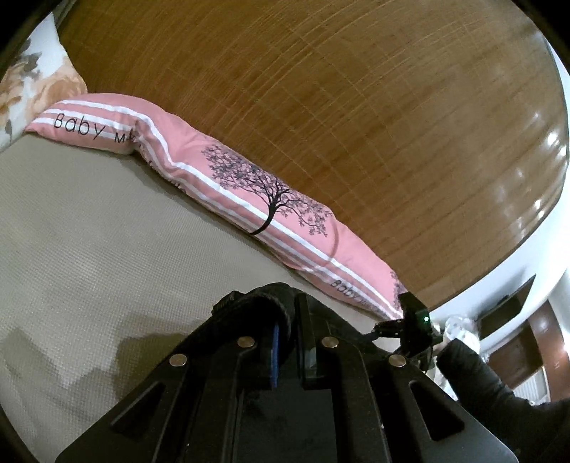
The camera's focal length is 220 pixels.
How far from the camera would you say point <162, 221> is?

25.9 centimeters

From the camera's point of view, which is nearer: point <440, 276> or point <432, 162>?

Point <432, 162>

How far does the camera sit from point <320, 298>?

43.8 centimeters

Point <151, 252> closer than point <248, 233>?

Yes

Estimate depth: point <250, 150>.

45.0 centimeters

